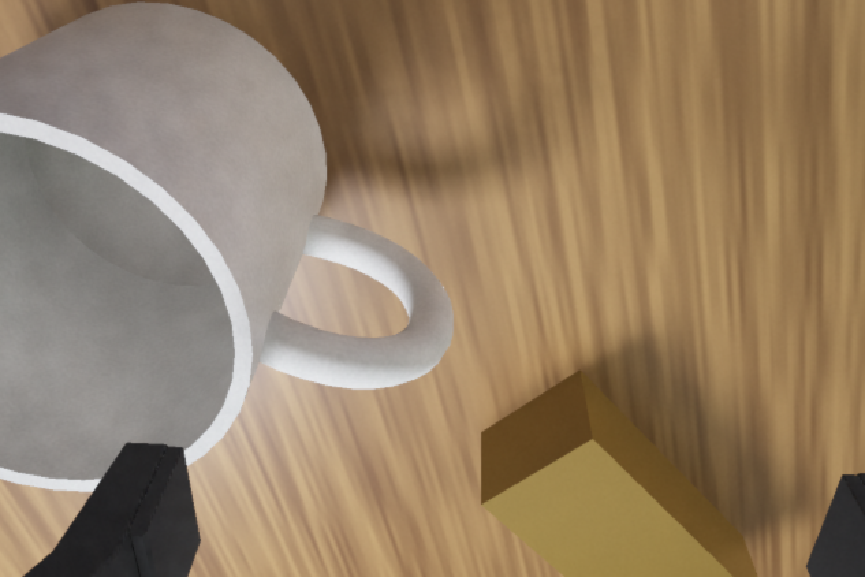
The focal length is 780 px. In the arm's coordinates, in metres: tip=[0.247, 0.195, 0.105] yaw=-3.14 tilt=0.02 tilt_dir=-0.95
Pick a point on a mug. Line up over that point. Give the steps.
Mug: at (86, 275)
Going straight down, the gripper lands at: (494, 215)
Error right in the image ~ -0.104 m
Error up in the image ~ -0.016 m
Image right, in the arm's axes = (cos(yaw), sin(yaw)) = (cos(-3.14), sin(-3.14)) = (-1.000, -0.002)
Image up, in the arm's axes = (-sin(yaw), cos(yaw)) = (0.002, -1.000)
Move = error right * image right + error up * image up = -0.104 * (-1.000, -0.002) + (-0.016) * (0.002, -1.000) = (0.104, 0.016) m
Goal = tip + move = (0.247, 0.195) + (0.104, 0.016) = (0.351, 0.211) m
Length of the move = sqrt(0.104**2 + 0.016**2) = 0.105 m
Already lined up (within 0.02 m)? 0.105 >= 0.02, so no
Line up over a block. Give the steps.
Block: at (600, 492)
Going straight down, the gripper lands at: (494, 215)
Error right in the image ~ 0.032 m
Error up in the image ~ -0.068 m
Image right, in the arm's axes = (cos(yaw), sin(yaw)) = (cos(-3.14), sin(-3.14)) = (-1.000, -0.002)
Image up, in the arm's axes = (-sin(yaw), cos(yaw)) = (0.002, -1.000)
Move = error right * image right + error up * image up = 0.032 * (-1.000, -0.002) + (-0.068) * (0.002, -1.000) = (-0.032, 0.068) m
Goal = tip + move = (0.247, 0.195) + (-0.032, 0.068) = (0.215, 0.263) m
Length of the move = sqrt((-0.032)**2 + 0.068**2) = 0.075 m
Already lined up (within 0.02 m)? 0.075 >= 0.02, so no
